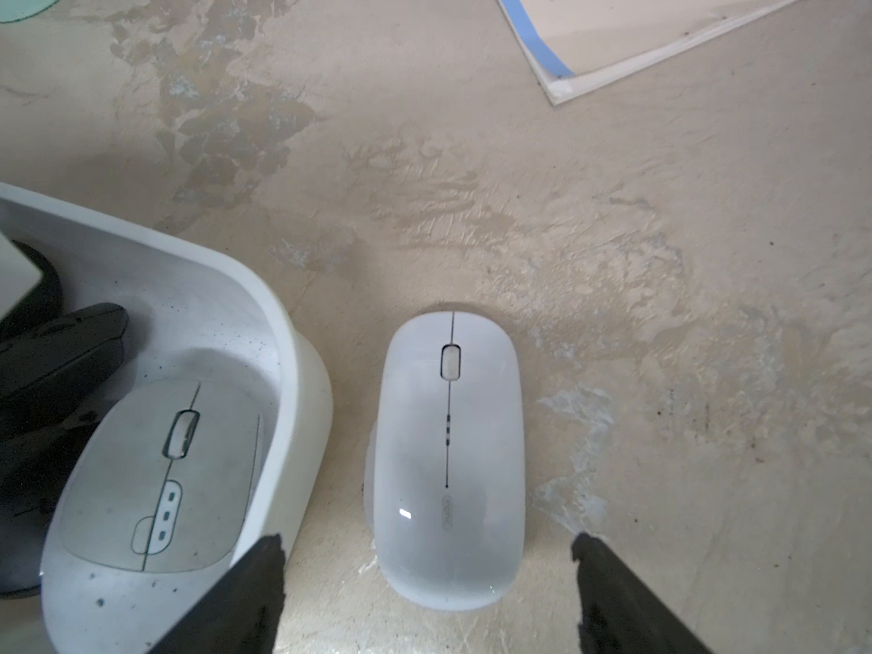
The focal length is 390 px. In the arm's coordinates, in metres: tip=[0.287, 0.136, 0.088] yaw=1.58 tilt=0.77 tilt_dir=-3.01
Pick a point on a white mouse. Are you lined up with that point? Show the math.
White mouse: at (451, 455)
Spot straight below the gripper: (445, 534)
Gap right in the image ≈ 0.002 m
Gap up in the image ≈ 0.025 m
Image right, in the arm's axes = (cos(yaw), sin(yaw)) = (cos(1.58), sin(1.58)) = (-0.009, 1.000)
Image up, in the arm's axes = (-sin(yaw), cos(yaw)) = (-1.000, -0.009)
Move = gap right × image right + gap up × image up = 0.002 × (-0.009, 1.000) + 0.025 × (-1.000, -0.009) = (-0.025, 0.002) m
Target = tip + move = (0.287, 0.136) + (-0.025, 0.002) = (0.262, 0.138) m
Distance to move = √((-0.025)² + 0.002²) = 0.025 m
Lined up (within 0.02 m)? 0.025 ≥ 0.02, so no
